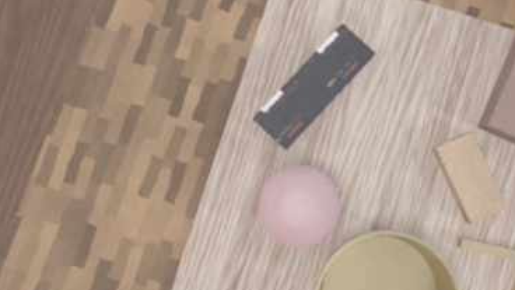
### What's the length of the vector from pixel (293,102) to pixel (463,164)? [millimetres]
160

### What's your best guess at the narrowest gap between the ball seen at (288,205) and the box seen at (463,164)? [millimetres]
98

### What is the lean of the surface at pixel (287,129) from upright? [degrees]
90

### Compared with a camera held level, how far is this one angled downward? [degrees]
87

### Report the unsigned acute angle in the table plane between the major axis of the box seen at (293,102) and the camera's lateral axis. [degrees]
47

